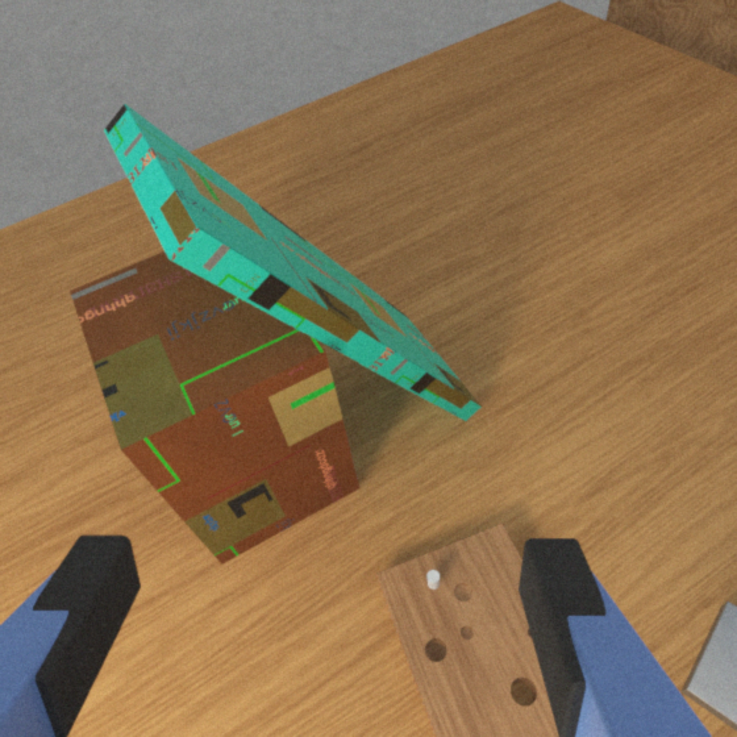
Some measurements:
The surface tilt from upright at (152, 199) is 59 deg.
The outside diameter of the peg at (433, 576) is 0.7 centimetres.
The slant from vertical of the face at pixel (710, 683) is 90 deg.
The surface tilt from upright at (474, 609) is 90 deg.
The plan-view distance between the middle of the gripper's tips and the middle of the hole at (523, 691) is 6.4 centimetres.
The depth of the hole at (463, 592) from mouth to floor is 0.3 centimetres.
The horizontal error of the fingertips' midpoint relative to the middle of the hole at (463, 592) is 7.3 centimetres.
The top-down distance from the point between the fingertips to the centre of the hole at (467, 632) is 5.6 centimetres.
